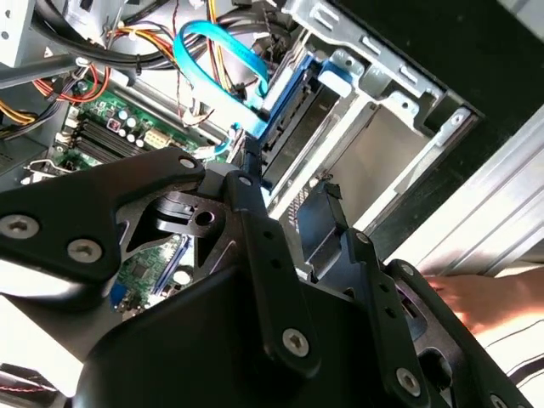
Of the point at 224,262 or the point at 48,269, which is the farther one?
the point at 224,262

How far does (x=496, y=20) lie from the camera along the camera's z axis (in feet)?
0.447

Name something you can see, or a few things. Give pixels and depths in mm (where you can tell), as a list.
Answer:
- looped blue cable (222,51)
- disk (293,127): 182 mm

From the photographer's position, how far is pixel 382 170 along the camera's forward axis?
0.788ft

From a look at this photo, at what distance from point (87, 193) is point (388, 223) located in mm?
152

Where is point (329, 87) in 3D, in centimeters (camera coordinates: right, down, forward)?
(3.0, -5.8, 17.1)

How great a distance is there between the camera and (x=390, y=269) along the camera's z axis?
0.389 ft

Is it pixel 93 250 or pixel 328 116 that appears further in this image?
pixel 328 116

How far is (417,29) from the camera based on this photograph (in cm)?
13.8

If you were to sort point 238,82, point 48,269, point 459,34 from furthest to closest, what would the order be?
point 238,82 > point 459,34 > point 48,269

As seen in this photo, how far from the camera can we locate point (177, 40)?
0.513ft

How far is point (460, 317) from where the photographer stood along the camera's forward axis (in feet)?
1.267

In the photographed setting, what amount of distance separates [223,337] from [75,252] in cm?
3.3

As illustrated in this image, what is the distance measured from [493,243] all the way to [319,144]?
0.326 metres

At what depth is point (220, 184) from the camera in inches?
4.48

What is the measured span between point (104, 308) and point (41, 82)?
28.0cm

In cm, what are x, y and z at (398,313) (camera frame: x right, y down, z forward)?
(3.3, 2.9, 8.7)

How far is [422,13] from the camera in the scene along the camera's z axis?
0.445 feet
